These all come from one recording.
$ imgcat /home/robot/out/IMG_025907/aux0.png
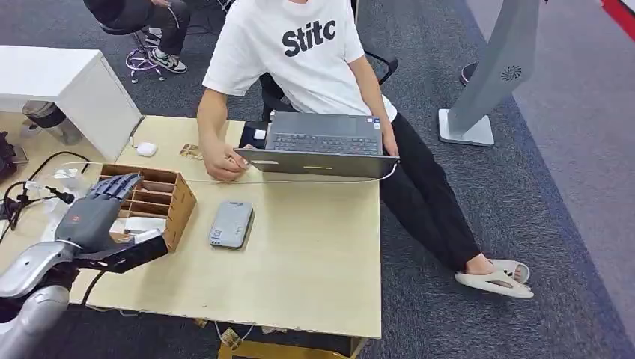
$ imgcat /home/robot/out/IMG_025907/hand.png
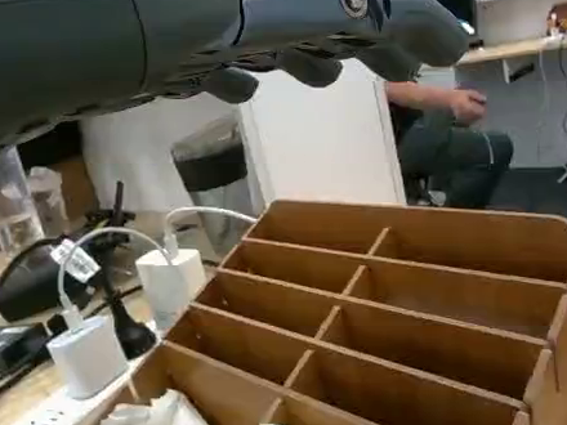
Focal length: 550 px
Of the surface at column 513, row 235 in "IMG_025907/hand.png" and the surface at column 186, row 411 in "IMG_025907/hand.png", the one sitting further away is the surface at column 186, row 411 in "IMG_025907/hand.png".
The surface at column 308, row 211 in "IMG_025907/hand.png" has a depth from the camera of 30 cm.
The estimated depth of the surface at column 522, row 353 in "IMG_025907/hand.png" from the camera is 19 cm.
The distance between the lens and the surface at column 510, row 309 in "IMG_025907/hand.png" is 21 cm.
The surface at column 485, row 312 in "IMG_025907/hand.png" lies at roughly 22 cm from the camera.
